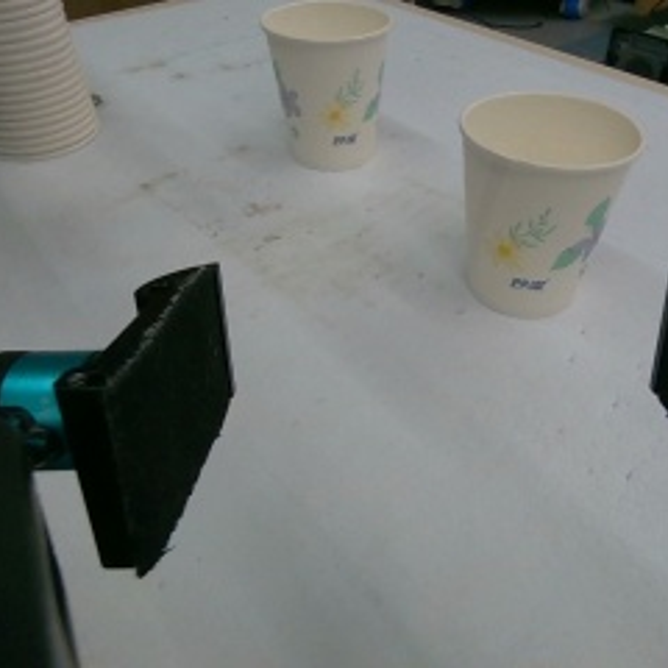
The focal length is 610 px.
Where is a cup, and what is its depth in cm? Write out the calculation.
Location: (343, 68)
Edge pixels: (279, 84), (379, 84)
Size in pixels = 379 - 279 = 100 px
Physical size: about 5.7 cm
Distance from the camera = focal length * physical size / size in pixels = 610 * 5.7 / 100 = 34.8 cm
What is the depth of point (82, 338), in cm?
26.4
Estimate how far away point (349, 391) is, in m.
0.244
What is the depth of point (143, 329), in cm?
8.4
